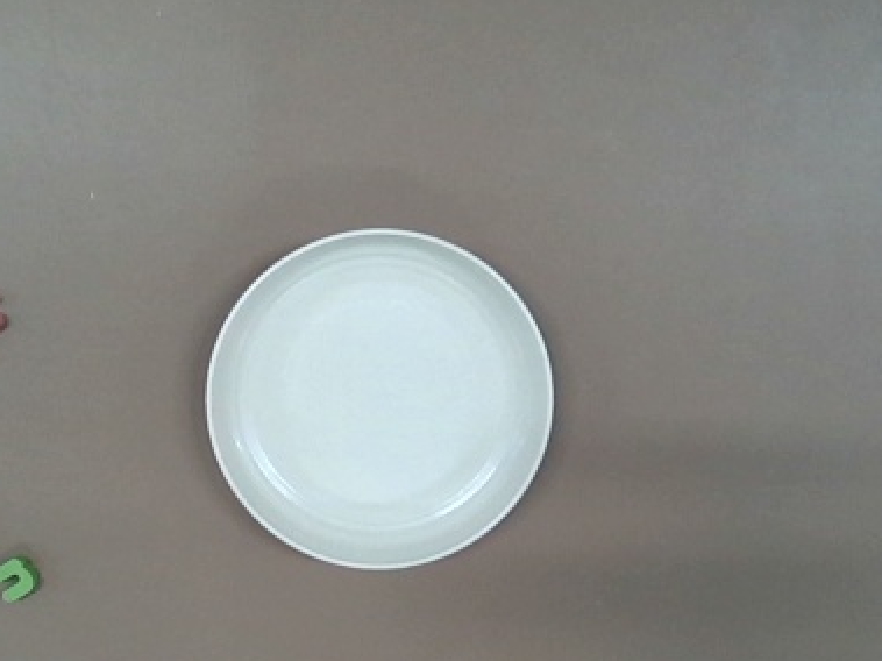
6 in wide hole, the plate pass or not No.
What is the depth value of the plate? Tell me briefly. From the viewpoint of this photo, the plate is 21.0 in away.
